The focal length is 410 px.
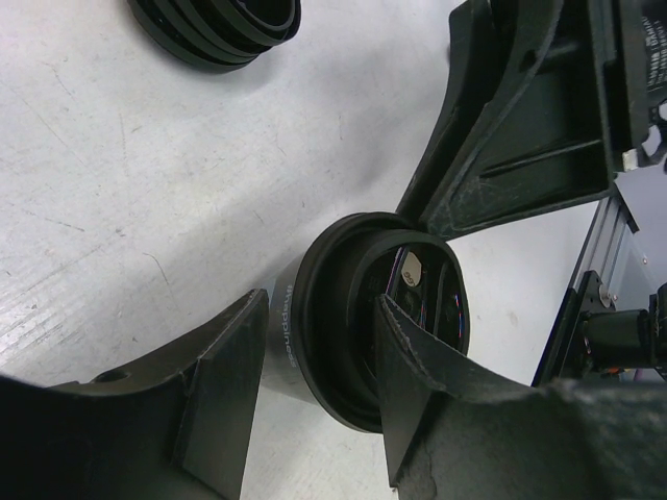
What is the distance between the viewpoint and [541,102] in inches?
6.47

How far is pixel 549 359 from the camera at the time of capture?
1.363 ft

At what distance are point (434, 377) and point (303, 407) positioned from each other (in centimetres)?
18.5

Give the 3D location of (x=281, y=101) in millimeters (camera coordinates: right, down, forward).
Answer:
(-35, -107, 286)

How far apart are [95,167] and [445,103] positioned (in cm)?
18.1

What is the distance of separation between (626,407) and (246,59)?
0.854ft

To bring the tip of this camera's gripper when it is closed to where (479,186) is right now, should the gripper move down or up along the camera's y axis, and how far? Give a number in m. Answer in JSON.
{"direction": "up", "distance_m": 0.045}

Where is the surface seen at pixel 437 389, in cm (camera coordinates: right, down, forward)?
(1.7, 2.2, 6.6)

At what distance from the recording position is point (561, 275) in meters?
0.475

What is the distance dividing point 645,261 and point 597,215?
0.165m

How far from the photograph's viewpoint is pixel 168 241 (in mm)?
219

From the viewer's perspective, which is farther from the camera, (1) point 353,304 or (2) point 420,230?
(2) point 420,230

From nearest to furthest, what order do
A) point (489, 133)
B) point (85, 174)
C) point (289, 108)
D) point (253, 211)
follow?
1. point (489, 133)
2. point (85, 174)
3. point (253, 211)
4. point (289, 108)

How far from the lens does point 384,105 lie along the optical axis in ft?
1.153

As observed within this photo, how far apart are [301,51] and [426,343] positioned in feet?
0.917

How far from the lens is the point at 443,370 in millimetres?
80

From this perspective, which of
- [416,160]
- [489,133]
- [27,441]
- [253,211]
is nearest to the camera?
[27,441]

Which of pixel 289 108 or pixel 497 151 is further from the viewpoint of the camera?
pixel 289 108

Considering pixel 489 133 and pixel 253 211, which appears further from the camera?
pixel 253 211

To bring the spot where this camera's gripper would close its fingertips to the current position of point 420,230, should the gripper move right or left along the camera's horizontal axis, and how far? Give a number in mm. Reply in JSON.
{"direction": "right", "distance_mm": 43}

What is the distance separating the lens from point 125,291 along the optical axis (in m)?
0.201

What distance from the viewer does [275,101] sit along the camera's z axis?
0.283 metres

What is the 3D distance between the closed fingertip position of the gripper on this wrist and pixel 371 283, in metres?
0.021

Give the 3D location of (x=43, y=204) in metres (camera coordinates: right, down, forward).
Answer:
(-0.134, -0.023, 0.188)

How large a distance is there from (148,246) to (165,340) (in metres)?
0.049

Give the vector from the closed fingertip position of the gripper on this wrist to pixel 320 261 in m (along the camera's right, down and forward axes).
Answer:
(0.001, -0.014, 0.002)

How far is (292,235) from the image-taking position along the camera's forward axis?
0.266 metres
